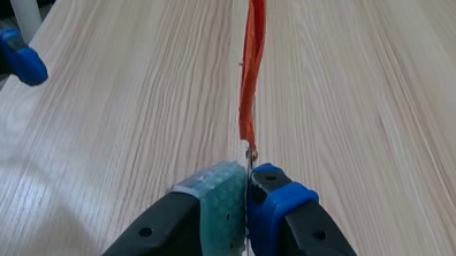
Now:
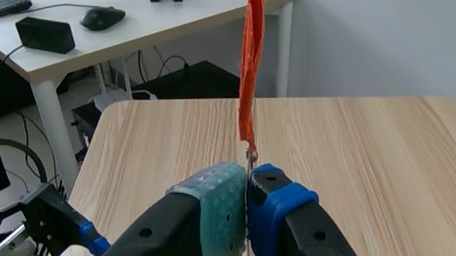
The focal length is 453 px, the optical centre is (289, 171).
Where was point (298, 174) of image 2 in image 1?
[304, 51]
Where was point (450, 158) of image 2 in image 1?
out of view
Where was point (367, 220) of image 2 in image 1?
[386, 102]
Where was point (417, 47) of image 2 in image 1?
out of view
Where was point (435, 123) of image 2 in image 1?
out of view
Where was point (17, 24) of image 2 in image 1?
out of view
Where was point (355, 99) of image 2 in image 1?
out of view
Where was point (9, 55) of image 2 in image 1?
out of view
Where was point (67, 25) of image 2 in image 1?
out of view
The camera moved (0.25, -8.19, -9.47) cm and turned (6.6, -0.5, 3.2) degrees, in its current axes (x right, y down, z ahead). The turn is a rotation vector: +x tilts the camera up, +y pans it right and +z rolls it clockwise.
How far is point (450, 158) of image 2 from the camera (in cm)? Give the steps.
Match in image 1: out of view, so can't triangulate
Depth by eye ≈ 64.9 cm
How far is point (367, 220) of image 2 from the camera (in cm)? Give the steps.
Match in image 1: (386, 102)
Lens distortion: small
With the camera's turn undone = (386, 102) rotated by (-6.6, 0.5, -3.2) degrees = (386, 149)
Parallax in y = 149 - 220 = -71 px
Pixels from centre = 149 - 171 = -22 px
Depth = (focal length * move down - pixels from centre * move ahead) / parallax = (453 * (-8.19) - (-22) * (-9.47)) / (-71) = (-3710.07 - 208.34) / (-71) = -3918.41 / (-71) = 55.2 cm
